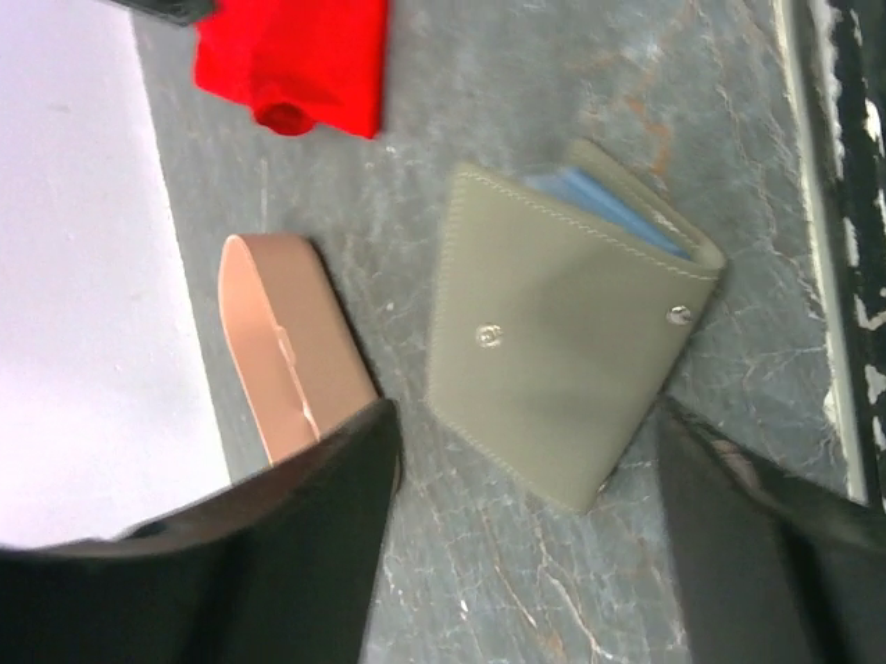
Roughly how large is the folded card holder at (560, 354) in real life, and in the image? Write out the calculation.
Physical size: about 11.3 cm
Edge pixels: (462, 437), (628, 169)
Apparent size = sqrt((628 - 462)^2 + (437 - 169)^2) = 315 px
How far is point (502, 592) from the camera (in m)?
0.285
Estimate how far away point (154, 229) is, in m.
0.687
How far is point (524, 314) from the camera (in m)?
0.188
